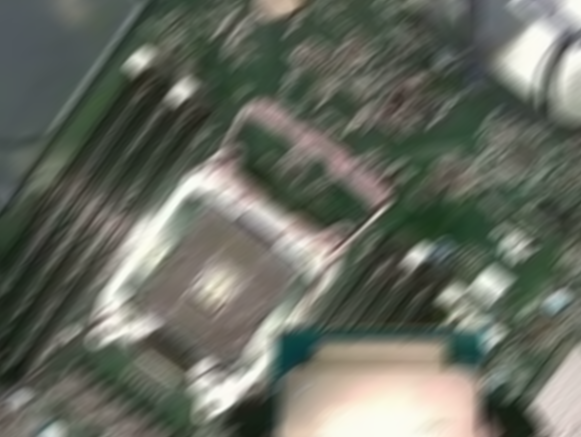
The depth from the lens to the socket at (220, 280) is 0.307 m.
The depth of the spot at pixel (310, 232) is 0.294 m.
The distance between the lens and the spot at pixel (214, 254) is 0.305 m.
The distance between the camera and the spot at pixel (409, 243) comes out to 0.286 m.
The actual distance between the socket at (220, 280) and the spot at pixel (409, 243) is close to 0.082 m.
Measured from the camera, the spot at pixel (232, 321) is 0.310 m away.
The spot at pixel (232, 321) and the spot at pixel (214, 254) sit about 0.031 m from each other.
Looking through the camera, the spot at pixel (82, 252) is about 0.310 m away.
